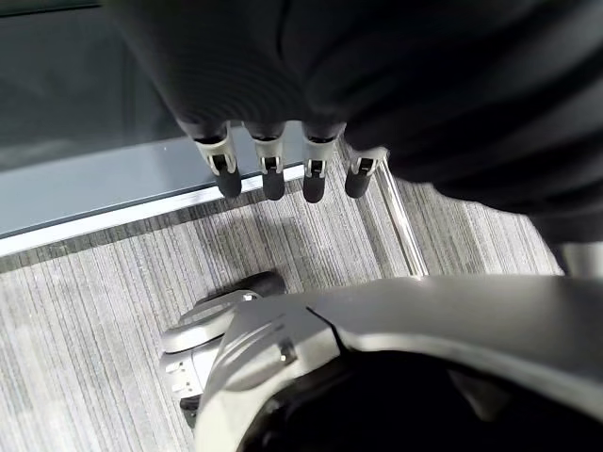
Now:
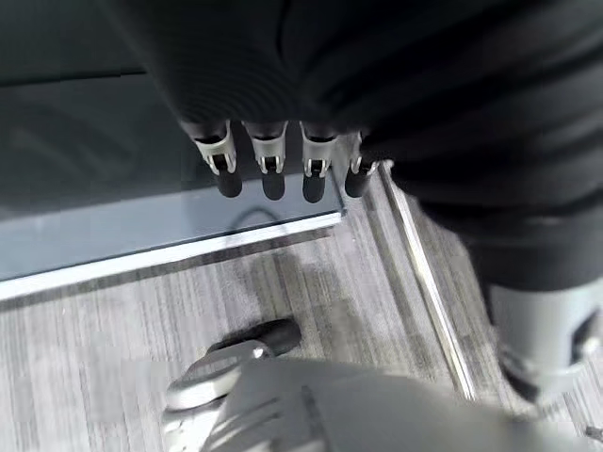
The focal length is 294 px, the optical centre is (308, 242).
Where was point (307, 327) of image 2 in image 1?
[291, 278]
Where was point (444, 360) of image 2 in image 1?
hidden
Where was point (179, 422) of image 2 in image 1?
[178, 363]
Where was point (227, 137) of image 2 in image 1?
on the gripper
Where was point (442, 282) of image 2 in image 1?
[416, 228]
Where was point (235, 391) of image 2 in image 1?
[232, 326]
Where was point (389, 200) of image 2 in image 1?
hidden
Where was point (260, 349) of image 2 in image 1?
[249, 295]
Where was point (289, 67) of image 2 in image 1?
on the gripper
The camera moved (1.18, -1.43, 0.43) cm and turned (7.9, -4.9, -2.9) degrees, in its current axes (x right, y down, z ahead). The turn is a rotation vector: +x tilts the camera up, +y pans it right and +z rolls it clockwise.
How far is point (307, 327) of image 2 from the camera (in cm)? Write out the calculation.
In image 1: (291, 278)
Lens distortion: small
With the camera's turn undone = (291, 278) rotated by (-7.9, 4.9, 2.9) degrees = (313, 320)
Disparity in y = 320 - 327 = -7 px, too small to triangulate
Estimated depth: about 62.1 cm
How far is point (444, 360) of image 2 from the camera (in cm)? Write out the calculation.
In image 1: hidden, so can't triangulate
Estimated depth: about 67.6 cm
